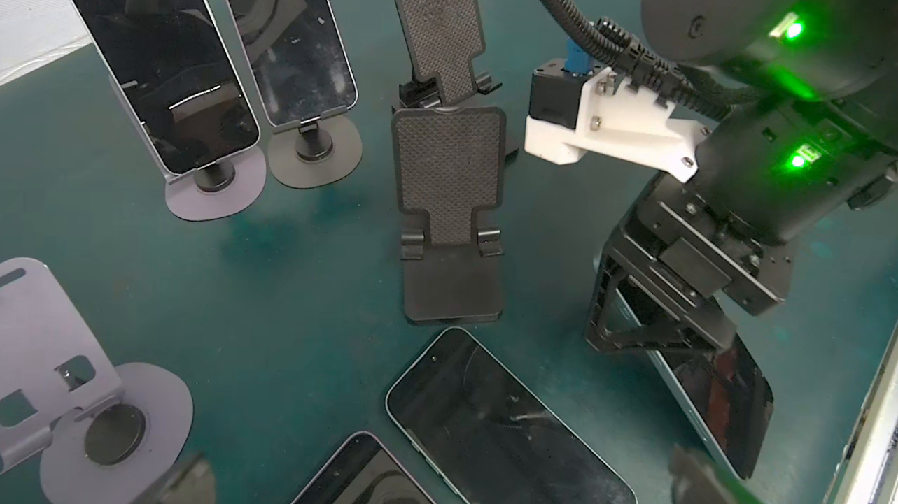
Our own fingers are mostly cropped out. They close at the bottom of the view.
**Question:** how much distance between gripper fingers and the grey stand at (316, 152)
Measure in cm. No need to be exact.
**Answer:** About 35 cm straight-line.

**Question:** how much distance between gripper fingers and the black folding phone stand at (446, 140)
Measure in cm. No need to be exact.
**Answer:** About 21 cm straight-line.

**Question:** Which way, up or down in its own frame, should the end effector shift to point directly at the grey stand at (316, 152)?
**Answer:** Move the gripper down.

